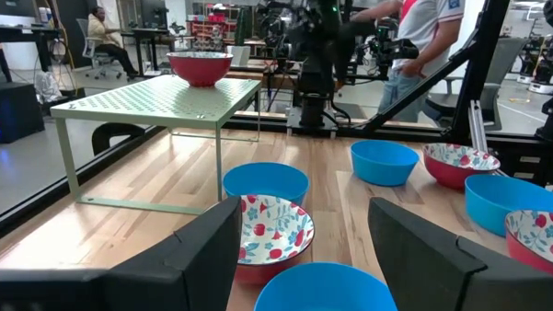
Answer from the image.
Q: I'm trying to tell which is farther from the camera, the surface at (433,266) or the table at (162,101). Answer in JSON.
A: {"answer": "table at (162,101)"}
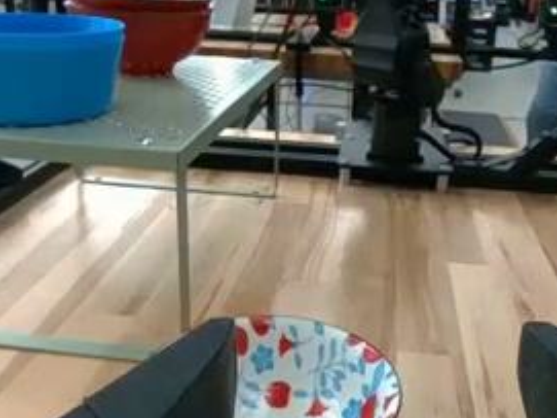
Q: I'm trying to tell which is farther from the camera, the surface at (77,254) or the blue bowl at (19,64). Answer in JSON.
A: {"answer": "surface at (77,254)"}
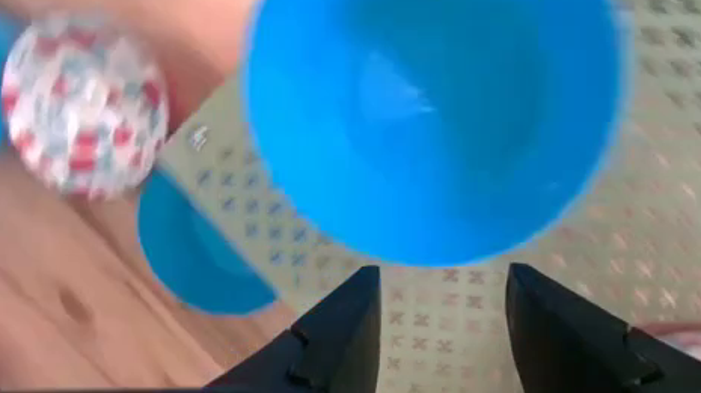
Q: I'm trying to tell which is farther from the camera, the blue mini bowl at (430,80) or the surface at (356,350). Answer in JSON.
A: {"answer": "blue mini bowl at (430,80)"}
